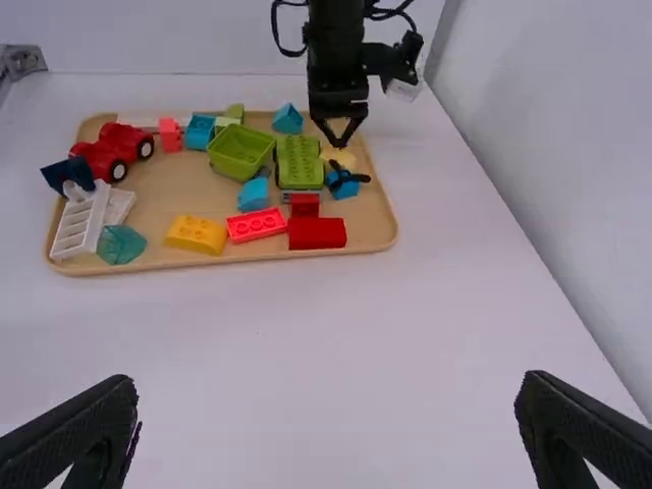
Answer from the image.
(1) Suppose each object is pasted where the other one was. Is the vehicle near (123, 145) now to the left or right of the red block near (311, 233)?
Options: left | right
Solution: right
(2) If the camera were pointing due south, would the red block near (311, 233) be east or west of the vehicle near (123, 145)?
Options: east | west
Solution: west
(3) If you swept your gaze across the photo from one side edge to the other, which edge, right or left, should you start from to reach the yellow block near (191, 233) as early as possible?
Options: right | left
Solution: left
